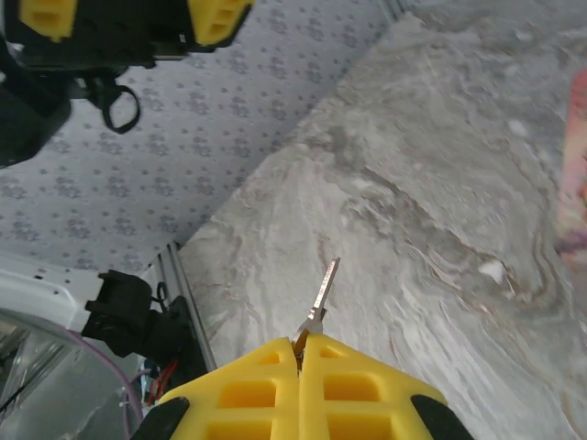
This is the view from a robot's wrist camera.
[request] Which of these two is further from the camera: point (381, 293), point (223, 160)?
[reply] point (223, 160)
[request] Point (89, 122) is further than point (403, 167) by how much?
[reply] ~18.1 cm
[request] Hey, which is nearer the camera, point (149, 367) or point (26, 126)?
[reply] point (26, 126)
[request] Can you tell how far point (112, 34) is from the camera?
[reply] ~20.1 cm
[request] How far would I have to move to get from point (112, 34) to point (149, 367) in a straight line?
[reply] ~50.5 cm
